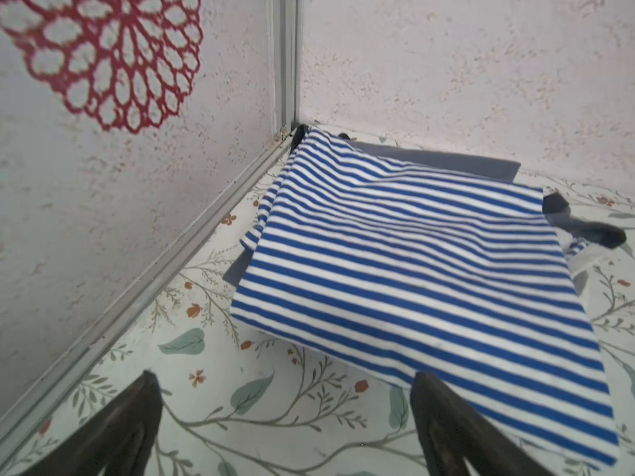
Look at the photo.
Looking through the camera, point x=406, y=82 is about 39.1 centimetres away.
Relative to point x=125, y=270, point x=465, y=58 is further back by 9.0 centimetres.
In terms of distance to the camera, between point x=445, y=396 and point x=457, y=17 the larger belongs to point x=457, y=17.
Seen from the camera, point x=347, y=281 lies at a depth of 18.2 centimetres.
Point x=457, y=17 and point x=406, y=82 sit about 8.2 centimetres from each other.
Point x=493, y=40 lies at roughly 33.1 centimetres from the camera.
